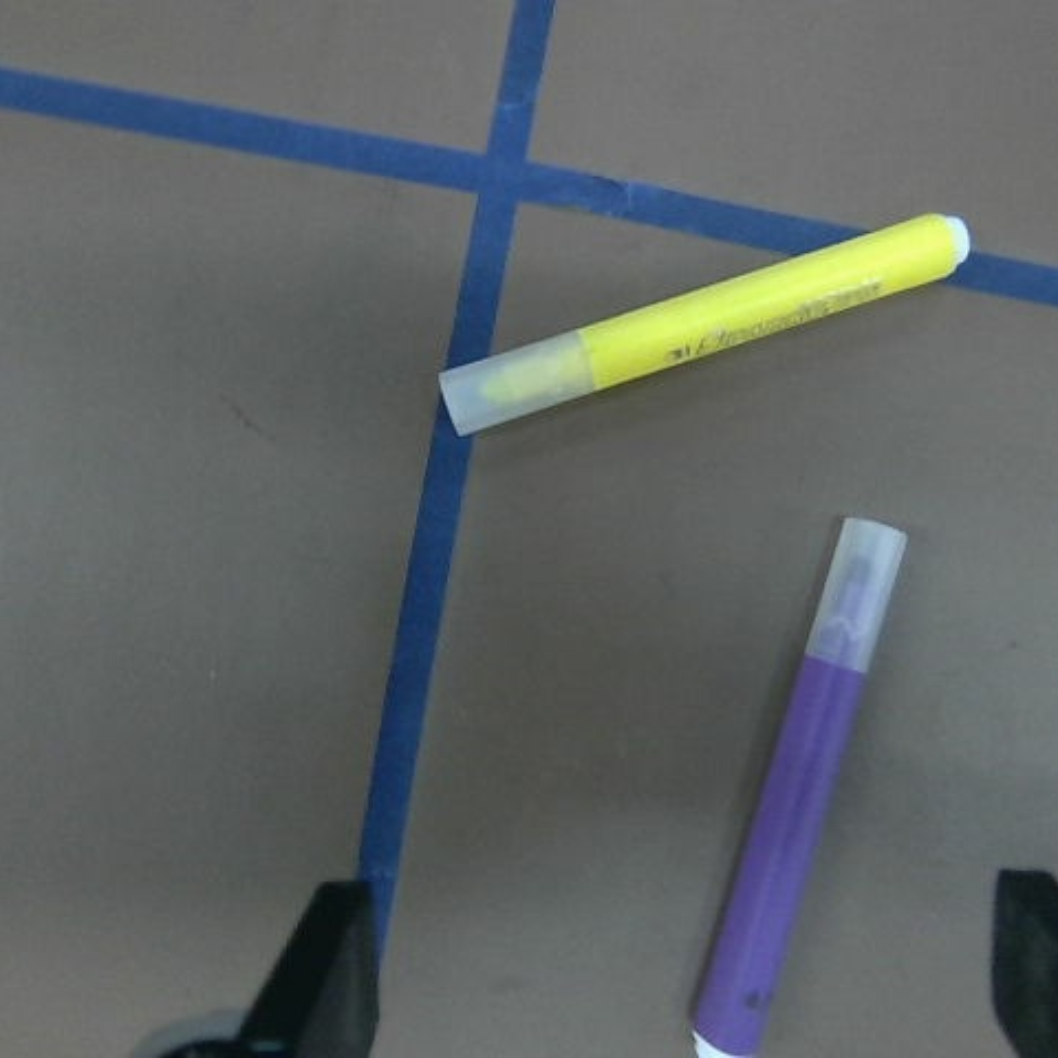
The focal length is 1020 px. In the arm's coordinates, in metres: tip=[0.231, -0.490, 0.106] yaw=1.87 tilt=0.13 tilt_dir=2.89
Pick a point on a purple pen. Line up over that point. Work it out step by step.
Purple pen: pixel (737, 990)
Spot straight below the gripper: (627, 767)
Offset right in the image ≈ 0.024 m
Offset up in the image ≈ -0.050 m
Image right, in the arm's axes = (cos(yaw), sin(yaw)) = (cos(1.87), sin(1.87)) = (-0.295, 0.956)
Image up, in the arm's axes = (-sin(yaw), cos(yaw)) = (-0.956, -0.295)
Move = offset right × image right + offset up × image up = 0.024 × (-0.295, 0.956) + (-0.050) × (-0.956, -0.295) = (0.041, 0.038) m
Target = tip + move = (0.231, -0.490) + (0.041, 0.038) = (0.272, -0.452) m
Length of the move = √(0.041² + 0.038²) = 0.056 m
Lined up already (within 0.02 m)? 0.056 ≥ 0.02, so no
